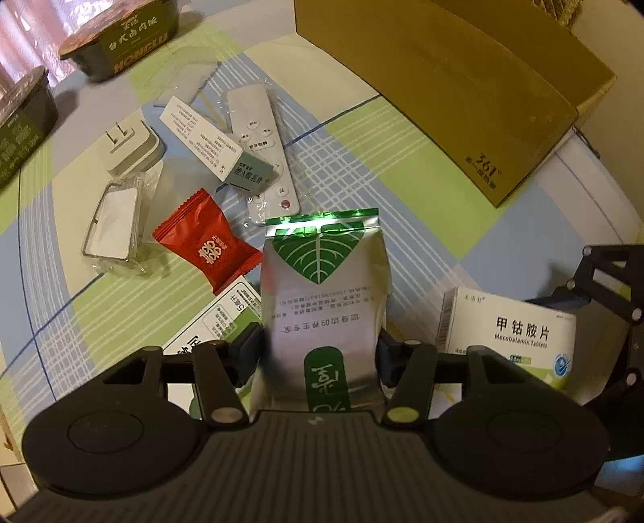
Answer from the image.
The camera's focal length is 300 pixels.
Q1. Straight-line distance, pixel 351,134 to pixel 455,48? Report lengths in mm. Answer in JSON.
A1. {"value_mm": 126}

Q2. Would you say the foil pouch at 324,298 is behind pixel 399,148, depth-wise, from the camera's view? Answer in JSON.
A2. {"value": false}

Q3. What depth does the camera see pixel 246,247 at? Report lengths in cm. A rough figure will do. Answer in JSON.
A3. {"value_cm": 22}

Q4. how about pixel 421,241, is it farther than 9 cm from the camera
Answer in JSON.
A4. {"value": true}

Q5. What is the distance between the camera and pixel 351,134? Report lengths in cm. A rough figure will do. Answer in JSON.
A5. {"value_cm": 26}

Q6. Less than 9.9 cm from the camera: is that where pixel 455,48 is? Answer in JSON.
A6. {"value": false}

